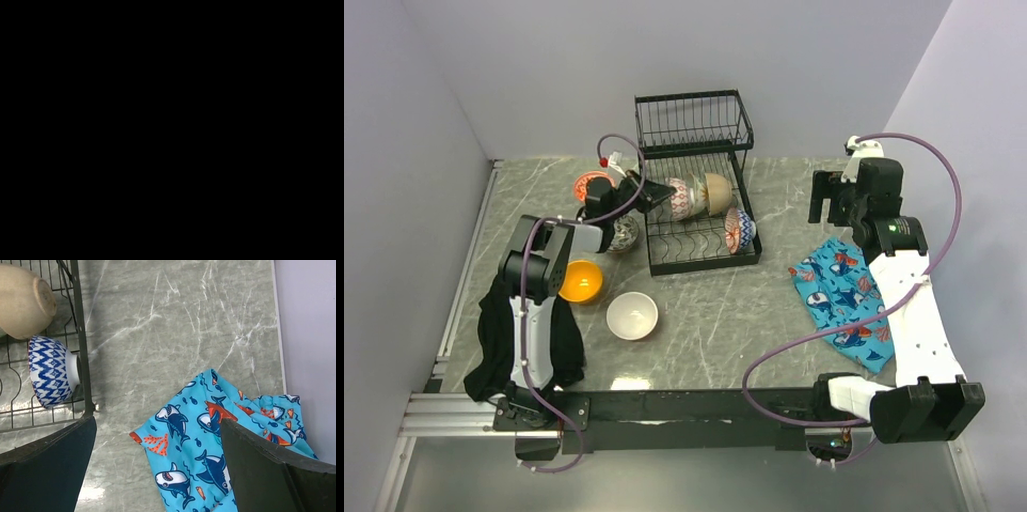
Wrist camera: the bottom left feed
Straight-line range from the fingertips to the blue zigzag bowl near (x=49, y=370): 9 inches.
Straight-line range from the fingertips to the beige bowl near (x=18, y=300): 13 inches.
